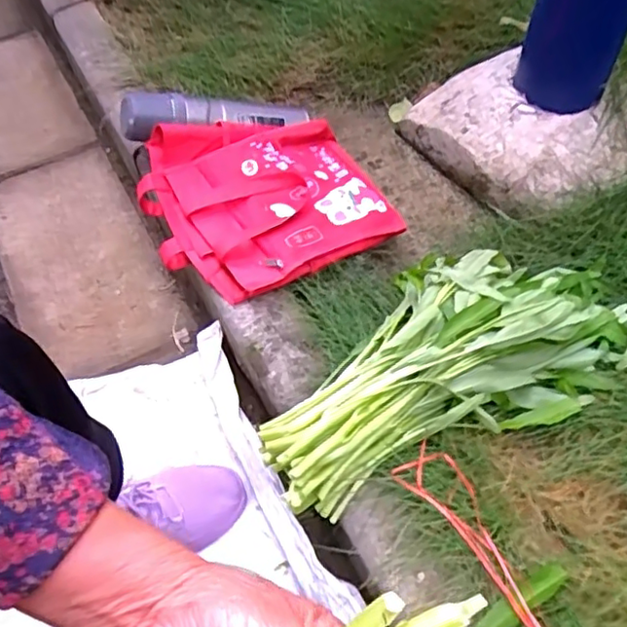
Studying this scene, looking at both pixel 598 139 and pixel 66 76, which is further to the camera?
pixel 66 76

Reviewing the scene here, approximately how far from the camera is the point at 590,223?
778 mm

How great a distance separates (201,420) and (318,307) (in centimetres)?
22.5

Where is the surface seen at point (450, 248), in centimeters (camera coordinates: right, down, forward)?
(19.1, -9.2, 88.0)

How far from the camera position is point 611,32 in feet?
2.663

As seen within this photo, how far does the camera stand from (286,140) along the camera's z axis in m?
0.877

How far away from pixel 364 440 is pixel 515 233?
392mm

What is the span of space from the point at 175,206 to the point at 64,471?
56.9 centimetres

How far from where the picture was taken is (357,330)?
28.11 inches

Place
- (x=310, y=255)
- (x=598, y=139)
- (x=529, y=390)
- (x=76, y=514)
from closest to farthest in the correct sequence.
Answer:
(x=76, y=514)
(x=529, y=390)
(x=310, y=255)
(x=598, y=139)

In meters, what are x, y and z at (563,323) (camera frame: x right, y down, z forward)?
(0.251, 0.009, 0.645)

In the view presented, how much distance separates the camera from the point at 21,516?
26.6 centimetres

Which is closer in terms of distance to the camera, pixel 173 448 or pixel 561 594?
pixel 561 594

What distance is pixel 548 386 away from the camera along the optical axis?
2.202ft

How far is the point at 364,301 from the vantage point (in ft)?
2.425

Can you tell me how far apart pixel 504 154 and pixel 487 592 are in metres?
0.576

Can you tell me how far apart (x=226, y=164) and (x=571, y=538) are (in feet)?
1.962

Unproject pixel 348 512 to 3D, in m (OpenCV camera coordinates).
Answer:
(0.032, 0.189, 0.608)

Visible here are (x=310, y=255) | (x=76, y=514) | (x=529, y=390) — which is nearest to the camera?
(x=76, y=514)

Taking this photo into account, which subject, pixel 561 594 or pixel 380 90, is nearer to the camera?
pixel 561 594

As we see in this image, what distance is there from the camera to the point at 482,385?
633mm

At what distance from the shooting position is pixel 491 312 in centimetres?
64.2

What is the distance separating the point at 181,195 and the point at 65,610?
615 millimetres
